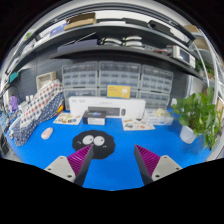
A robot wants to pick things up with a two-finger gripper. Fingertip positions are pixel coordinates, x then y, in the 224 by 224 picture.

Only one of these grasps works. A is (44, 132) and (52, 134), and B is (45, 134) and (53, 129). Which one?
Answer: A

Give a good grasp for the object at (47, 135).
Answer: [[41, 136], [52, 134]]

